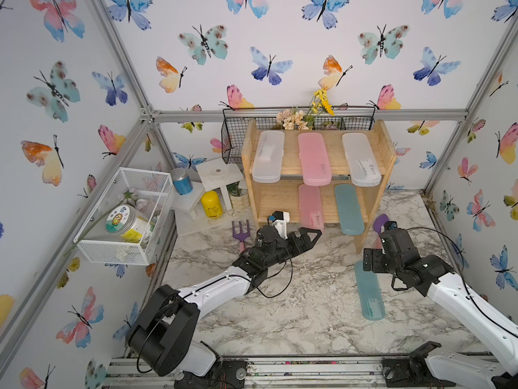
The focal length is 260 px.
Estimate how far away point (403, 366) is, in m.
0.760
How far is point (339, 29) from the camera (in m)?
0.774
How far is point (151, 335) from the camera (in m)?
0.448
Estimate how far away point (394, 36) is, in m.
0.790
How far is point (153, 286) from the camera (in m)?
0.981
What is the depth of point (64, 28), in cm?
63.9
